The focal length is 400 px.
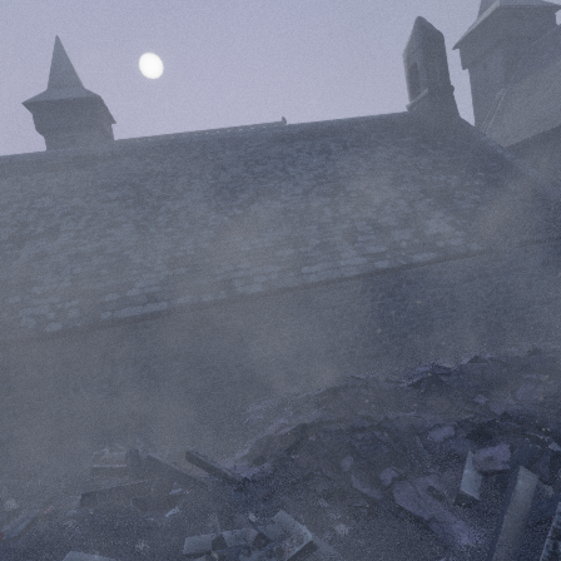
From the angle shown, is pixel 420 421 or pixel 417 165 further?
pixel 417 165

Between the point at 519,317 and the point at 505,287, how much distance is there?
108cm

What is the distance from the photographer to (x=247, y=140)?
53.9ft

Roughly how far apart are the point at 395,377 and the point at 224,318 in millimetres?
4672

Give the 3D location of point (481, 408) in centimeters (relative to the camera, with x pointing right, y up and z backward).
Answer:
(351, -223, -678)

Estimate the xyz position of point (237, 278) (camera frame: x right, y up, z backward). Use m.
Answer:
(-1.14, 0.05, -10.91)

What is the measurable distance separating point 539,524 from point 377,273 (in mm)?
7436

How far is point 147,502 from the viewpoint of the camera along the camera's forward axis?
6.48 m

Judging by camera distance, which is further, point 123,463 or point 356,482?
point 123,463

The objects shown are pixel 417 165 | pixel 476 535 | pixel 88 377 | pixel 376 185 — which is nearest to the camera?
pixel 476 535

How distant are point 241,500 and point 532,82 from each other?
24819 millimetres

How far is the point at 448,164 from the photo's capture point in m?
14.9

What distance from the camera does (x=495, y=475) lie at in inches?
197

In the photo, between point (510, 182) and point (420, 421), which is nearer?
point (420, 421)

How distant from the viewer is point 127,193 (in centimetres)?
1386

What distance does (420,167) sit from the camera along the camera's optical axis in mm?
14745

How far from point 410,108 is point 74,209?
1516cm

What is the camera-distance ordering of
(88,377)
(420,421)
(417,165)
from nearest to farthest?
1. (420,421)
2. (88,377)
3. (417,165)

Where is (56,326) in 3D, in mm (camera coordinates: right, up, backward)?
(-5302, -1088, -9887)

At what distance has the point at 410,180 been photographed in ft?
46.3

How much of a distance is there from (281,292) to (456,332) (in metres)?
5.51

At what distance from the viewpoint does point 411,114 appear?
1783 cm

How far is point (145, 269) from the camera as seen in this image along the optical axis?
11.2 meters
